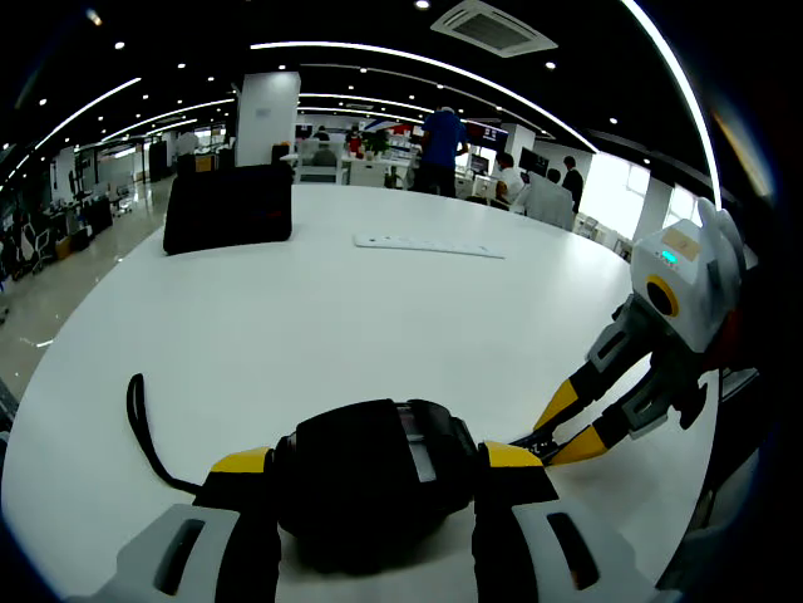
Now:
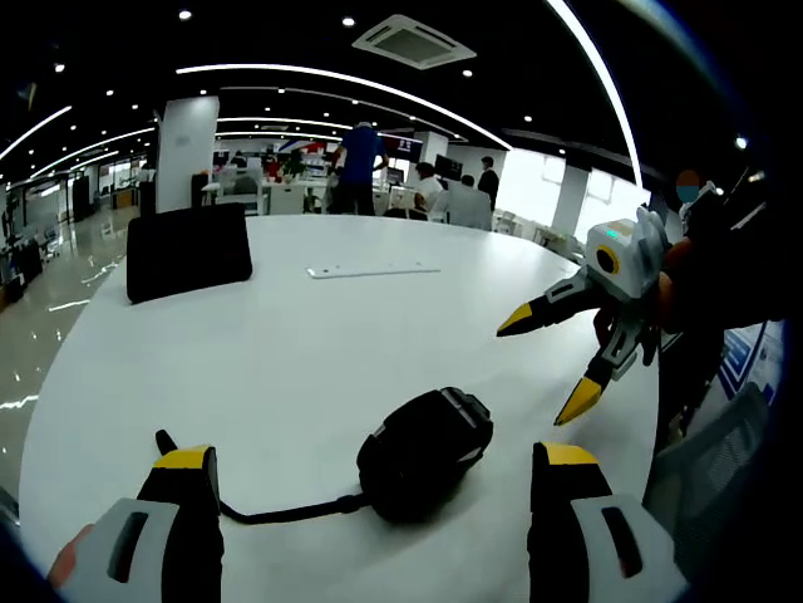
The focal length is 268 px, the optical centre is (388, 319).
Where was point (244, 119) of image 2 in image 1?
[327, 96]
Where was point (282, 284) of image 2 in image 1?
[320, 249]
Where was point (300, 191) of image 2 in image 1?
[381, 169]
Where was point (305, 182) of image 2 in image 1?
[388, 161]
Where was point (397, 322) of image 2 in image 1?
[433, 305]
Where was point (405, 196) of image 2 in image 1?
[490, 187]
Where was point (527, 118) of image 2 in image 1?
[612, 120]
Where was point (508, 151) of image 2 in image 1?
[594, 154]
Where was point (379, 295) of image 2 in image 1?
[423, 274]
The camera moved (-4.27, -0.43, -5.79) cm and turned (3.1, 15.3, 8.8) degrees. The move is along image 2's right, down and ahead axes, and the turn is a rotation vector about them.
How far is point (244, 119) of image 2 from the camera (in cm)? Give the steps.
Match in image 1: (327, 96)
Lens distortion: too large to triangulate
Depth by eye ≈ 426.3 cm
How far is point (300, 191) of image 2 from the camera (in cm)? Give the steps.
Match in image 1: (381, 169)
Lens distortion: too large to triangulate
Depth by eye ≈ 276.8 cm
